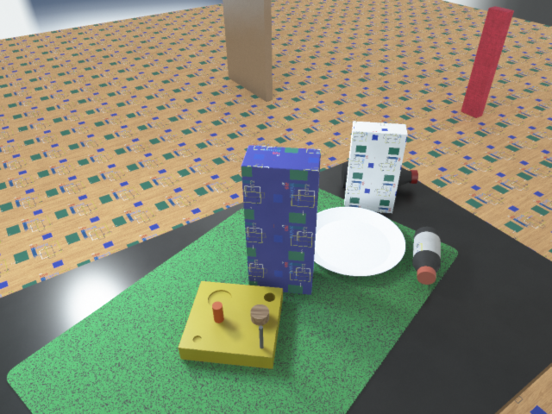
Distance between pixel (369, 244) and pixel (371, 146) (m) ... 0.185
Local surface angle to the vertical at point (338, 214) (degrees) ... 59
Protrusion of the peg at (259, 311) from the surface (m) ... 0.015
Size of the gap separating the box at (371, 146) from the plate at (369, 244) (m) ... 0.010
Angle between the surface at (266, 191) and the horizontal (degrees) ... 90
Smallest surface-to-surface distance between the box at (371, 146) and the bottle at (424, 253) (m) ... 0.093
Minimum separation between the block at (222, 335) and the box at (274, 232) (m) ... 0.015
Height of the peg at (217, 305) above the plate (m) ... 0.032
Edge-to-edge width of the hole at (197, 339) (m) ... 0.013
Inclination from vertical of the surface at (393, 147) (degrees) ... 0
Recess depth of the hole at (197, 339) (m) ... 0.003
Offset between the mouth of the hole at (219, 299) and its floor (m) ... 0.003
